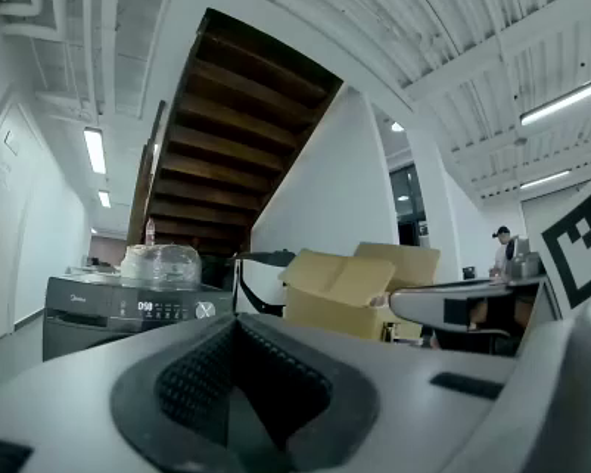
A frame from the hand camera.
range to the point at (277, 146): 2.00 meters
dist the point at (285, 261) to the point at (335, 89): 1.51 meters
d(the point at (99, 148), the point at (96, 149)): 0.08 meters
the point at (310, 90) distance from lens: 1.67 meters
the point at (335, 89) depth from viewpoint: 1.70 meters
